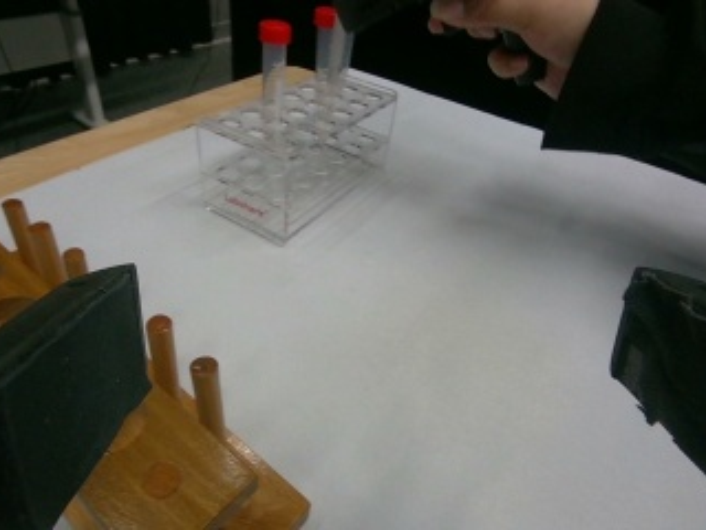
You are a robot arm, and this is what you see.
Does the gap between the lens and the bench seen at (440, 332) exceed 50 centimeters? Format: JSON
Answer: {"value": false}
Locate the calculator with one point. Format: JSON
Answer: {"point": null}
